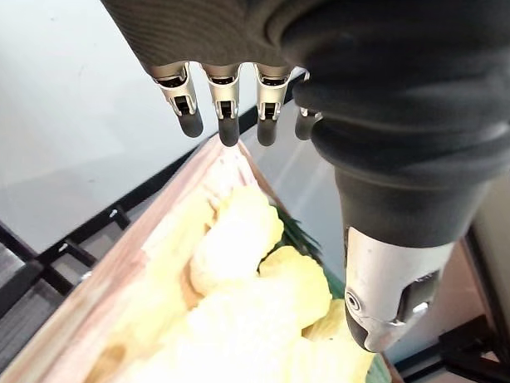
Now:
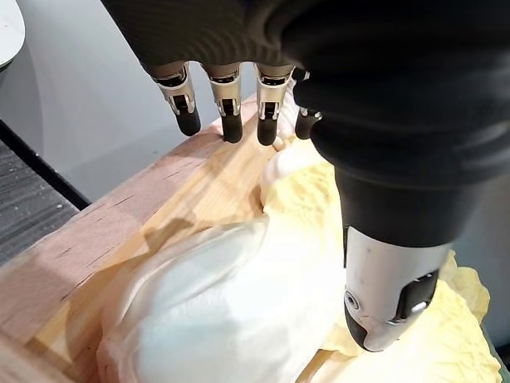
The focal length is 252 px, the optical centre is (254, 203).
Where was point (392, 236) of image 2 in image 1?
on the gripper
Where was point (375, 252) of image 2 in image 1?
on the gripper
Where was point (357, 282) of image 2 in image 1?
on the gripper
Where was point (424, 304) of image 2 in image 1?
on the gripper
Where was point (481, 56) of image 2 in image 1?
on the gripper
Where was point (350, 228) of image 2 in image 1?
on the gripper
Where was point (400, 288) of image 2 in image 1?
on the gripper
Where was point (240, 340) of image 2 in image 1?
out of view
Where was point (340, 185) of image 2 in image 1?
on the gripper
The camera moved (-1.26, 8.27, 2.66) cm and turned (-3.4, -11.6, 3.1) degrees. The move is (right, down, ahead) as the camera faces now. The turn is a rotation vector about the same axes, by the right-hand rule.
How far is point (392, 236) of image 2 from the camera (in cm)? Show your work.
Same point in image 1: it moves with the camera, so can't triangulate
Depth by eye: about 8.0 cm
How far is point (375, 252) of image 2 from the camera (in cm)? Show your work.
Same point in image 1: it moves with the camera, so can't triangulate
Depth by eye: about 8.7 cm
